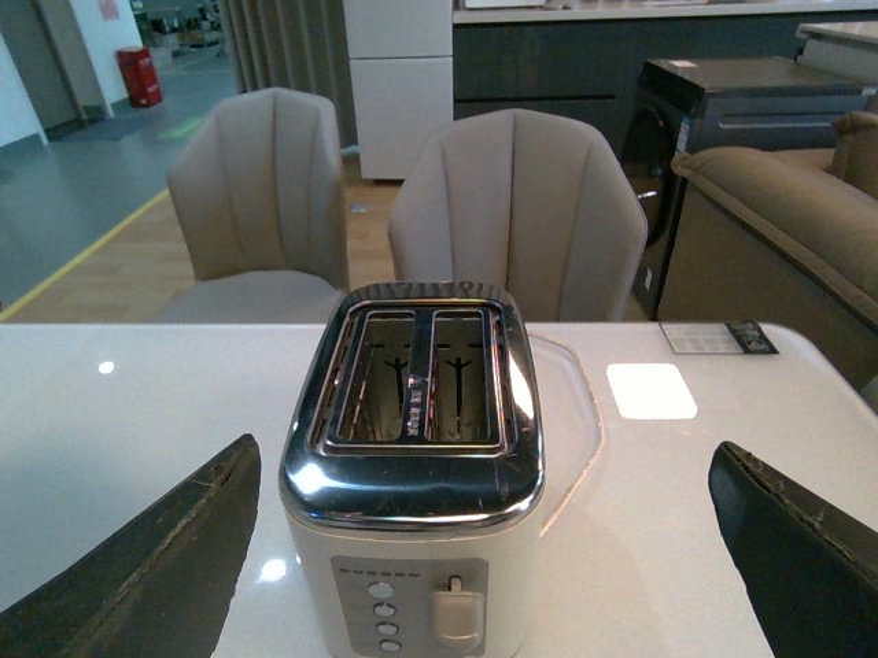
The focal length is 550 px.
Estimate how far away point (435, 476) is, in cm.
28.9
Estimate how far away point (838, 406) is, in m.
0.62
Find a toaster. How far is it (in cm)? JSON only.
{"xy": [413, 476], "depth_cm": 29.0}
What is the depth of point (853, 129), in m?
1.42
